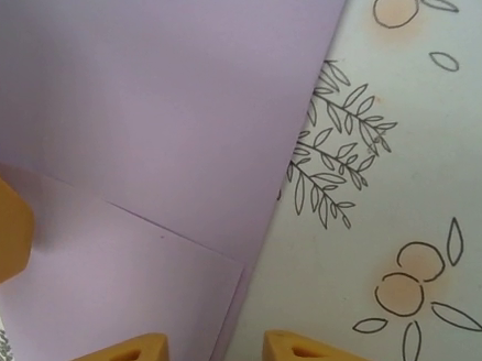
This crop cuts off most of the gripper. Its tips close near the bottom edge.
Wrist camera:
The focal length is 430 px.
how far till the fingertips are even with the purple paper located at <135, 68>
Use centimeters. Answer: About 3.8 cm
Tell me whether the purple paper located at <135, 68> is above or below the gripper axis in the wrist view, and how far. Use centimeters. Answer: Up: 5.4 cm
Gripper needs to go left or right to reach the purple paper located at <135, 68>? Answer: Left
